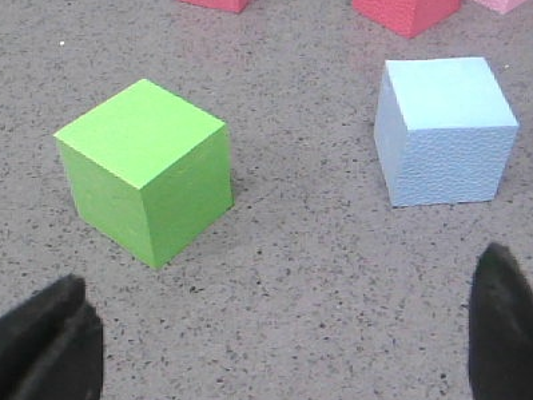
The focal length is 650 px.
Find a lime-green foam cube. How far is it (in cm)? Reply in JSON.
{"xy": [146, 158], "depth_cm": 31.0}
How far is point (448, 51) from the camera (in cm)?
48.6
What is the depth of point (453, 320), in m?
0.32
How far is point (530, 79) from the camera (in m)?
0.47
